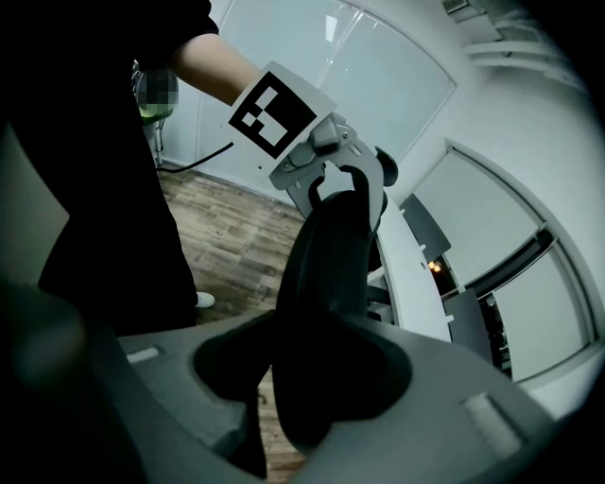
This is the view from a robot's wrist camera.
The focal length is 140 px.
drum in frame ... no
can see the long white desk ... yes
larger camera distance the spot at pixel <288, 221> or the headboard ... headboard not visible
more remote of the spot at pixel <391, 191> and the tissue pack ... no tissue pack in view
